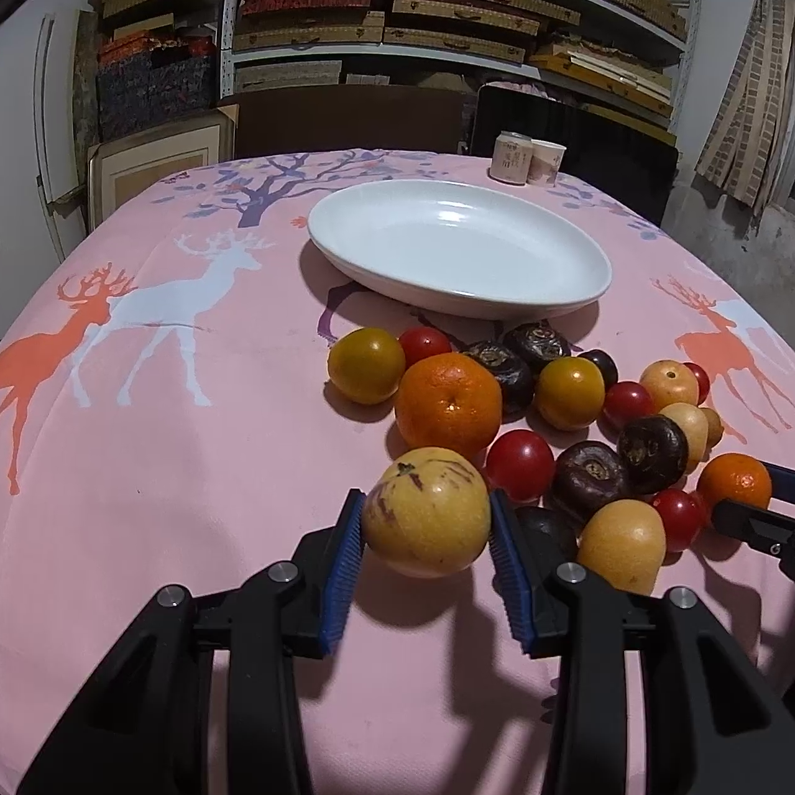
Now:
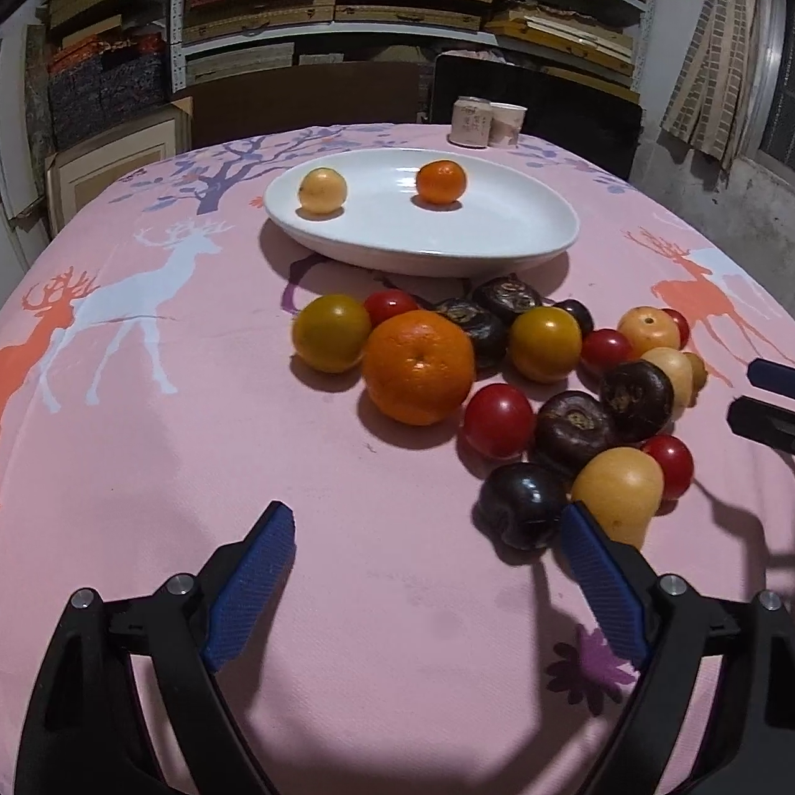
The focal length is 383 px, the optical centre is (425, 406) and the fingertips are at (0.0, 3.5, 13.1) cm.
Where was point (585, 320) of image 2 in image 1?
[609, 371]
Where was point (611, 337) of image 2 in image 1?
[633, 390]
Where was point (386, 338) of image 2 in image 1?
[420, 378]
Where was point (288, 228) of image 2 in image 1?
[328, 254]
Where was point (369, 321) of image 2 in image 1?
[403, 357]
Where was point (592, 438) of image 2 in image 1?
[606, 488]
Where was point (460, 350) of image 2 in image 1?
[489, 395]
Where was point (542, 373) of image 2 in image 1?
[565, 422]
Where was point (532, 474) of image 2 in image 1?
[547, 519]
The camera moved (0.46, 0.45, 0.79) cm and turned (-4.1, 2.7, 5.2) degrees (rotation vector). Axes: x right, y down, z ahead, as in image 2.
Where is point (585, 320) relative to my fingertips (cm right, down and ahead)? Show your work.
Same point in image 1: (609, 371)
Lens distortion: too large to triangulate
Depth ≈ 19.9 cm
Right of the camera ≈ 9.0 cm
Down from the camera ≈ -4.9 cm
From the fingertips = (right, down, depth) - fingertips = (9.0, -4.9, 19.9) - (0.0, 3.5, 13.1) = (9.0, -8.4, 6.8) cm
If I closed now, would that point be between the fingertips? no
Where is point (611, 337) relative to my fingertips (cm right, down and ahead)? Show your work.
Same point in image 1: (633, 390)
Lens distortion: too large to triangulate
Depth ≈ 18.6 cm
Right of the camera ≈ 10.0 cm
Down from the camera ≈ -3.7 cm
From the fingertips = (right, down, depth) - fingertips = (10.0, -3.7, 18.6) - (0.0, 3.5, 13.1) = (10.0, -7.2, 5.5) cm
If I closed now, would that point be between the fingertips? no
